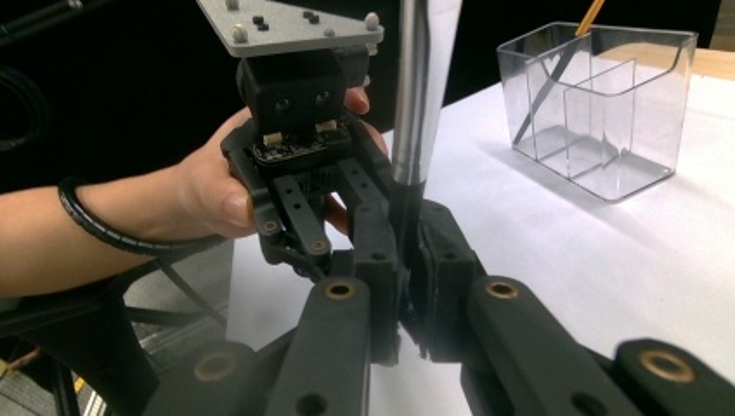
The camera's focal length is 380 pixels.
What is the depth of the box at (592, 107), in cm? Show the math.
Physical size ≈ 12.4 cm
Endpoints: (586, 190), (598, 27)
Size in the image = √((598 − 586)² + (190 − 27)²) = 163 px
Depth = focal length × physical size / size in the image = 380 × 12.4 / 163 = 28.9 cm
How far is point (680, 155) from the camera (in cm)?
28.7
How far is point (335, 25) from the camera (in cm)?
15.8
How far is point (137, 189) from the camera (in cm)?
24.1
